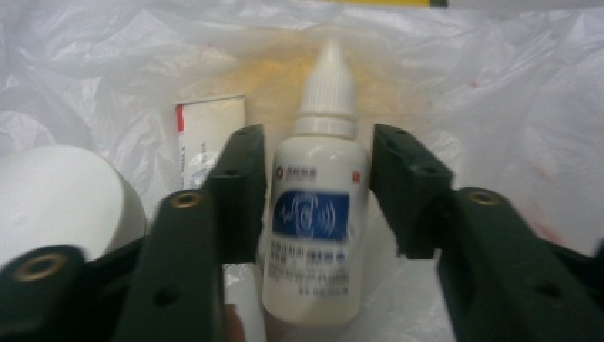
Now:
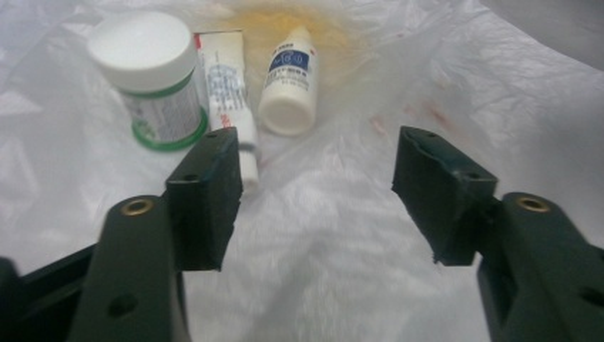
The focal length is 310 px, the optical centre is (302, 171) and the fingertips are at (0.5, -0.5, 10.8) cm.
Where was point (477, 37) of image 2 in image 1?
[596, 84]
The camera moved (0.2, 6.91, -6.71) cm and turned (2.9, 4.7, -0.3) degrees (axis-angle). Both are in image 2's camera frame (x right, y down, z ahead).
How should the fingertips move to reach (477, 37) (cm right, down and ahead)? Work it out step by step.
Same point in image 1: (596, 84)
Lens distortion: small
Corrected for the turn = (596, 84) rotated by (-2.9, -4.7, 0.3) degrees = (548, 107)
Parallax in x = 548 - 477 = 71 px
Pixels from centre = 548 - 302 = 246 px
Depth = (focal length × move right - pixels from centre × move ahead) / parallax = (310 × 0.2 - 246 × (-6.71)) / 71 = (62 - (-1650.66)) / 71 = 1712.66 / 71 = 24.1 cm
Right of the camera ≈ 13.8 cm
Down from the camera ≈ -10.5 cm
From the fingertips = (right, down, depth) - fingertips = (13.8, -10.5, 24.1) - (0.5, -0.5, 10.8) = (13.3, -10.0, 13.3) cm
Between the fingers? no
